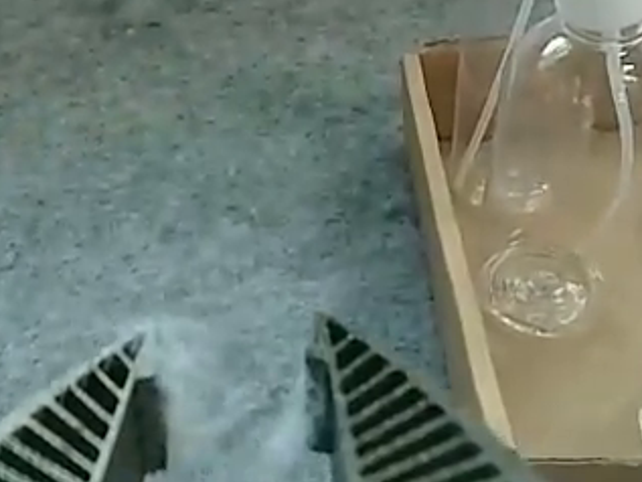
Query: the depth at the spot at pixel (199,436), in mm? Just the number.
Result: 259
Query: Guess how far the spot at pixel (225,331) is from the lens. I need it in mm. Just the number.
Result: 285
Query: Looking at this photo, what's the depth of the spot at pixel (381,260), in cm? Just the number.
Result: 30.4
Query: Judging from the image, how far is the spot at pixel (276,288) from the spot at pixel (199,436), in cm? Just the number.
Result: 5.9
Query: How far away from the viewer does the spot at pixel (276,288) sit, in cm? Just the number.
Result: 29.7
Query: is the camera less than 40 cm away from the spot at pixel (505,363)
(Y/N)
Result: Y
